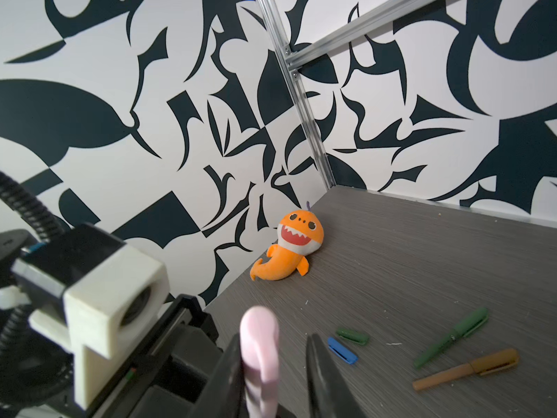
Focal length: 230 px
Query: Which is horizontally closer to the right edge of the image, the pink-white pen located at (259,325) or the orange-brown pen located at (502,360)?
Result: the orange-brown pen
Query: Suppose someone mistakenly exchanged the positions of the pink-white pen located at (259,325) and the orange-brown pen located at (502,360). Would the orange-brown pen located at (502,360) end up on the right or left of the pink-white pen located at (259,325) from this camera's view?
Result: left
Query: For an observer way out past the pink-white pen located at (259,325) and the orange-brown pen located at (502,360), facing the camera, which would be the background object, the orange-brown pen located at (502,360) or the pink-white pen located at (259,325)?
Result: the pink-white pen
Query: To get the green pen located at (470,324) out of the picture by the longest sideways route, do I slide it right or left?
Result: left
